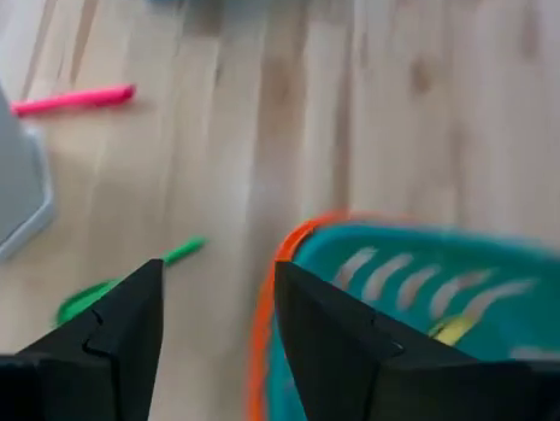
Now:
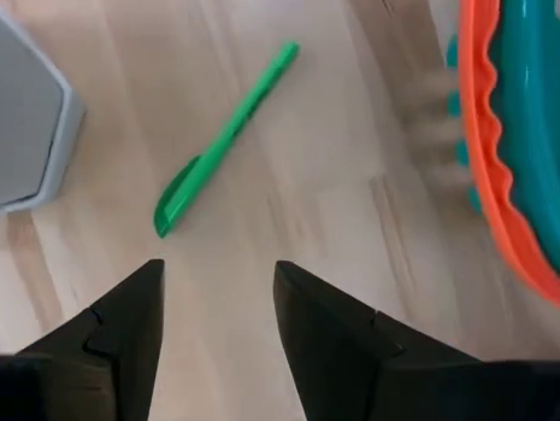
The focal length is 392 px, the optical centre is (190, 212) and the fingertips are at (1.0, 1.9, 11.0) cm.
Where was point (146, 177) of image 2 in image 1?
[69, 278]
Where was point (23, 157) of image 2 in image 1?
out of view
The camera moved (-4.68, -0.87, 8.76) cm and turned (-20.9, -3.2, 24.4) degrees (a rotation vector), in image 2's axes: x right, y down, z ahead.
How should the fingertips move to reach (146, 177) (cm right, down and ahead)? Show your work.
Match in image 1: (69, 278)
Lens distortion: small
With the camera's turn undone = (69, 278) rotated by (20.9, 3.2, -24.4) degrees = (101, 177)
Parallax in x = 101 - 146 = -45 px
Pixels from centre = 101 - 190 = -89 px
Depth = (focal length * move right - pixels from centre * move ahead) / parallax = (392 * (-4.68) - (-89) * 8.76) / (-45) = (-1834.56 - (-779.64)) / (-45) = -1054.92 / (-45) = 23.4 cm
Right of the camera = (x - centre x) * depth / focal length = (146 - 190) * 23.4 / 392 = -2.6 cm
Down from the camera = (y - centre y) * depth / focal length = (177 - 212) * 23.4 / 392 = -2.1 cm
From the fingertips = (right, down, depth) - fingertips = (-2.6, -2.1, 23.4) - (1.0, 1.9, 11.0) = (-3.6, -4.0, 12.4) cm
Between the fingers? no
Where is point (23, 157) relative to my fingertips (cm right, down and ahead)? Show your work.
Match in image 1: out of view, so can't triangulate
Estimated depth: about 19.5 cm
Right of the camera = (x - centre x) * depth / focal length = (23 - 190) * 19.5 / 392 = -8.3 cm
Down from the camera = (y - centre y) * depth / focal length = (157 - 212) * 19.5 / 392 = -2.7 cm
From the fingertips = (right, down, depth) - fingertips = (-8.3, -2.7, 19.5) - (1.0, 1.9, 11.0) = (-9.3, -4.6, 8.5) cm
Between the fingers? no
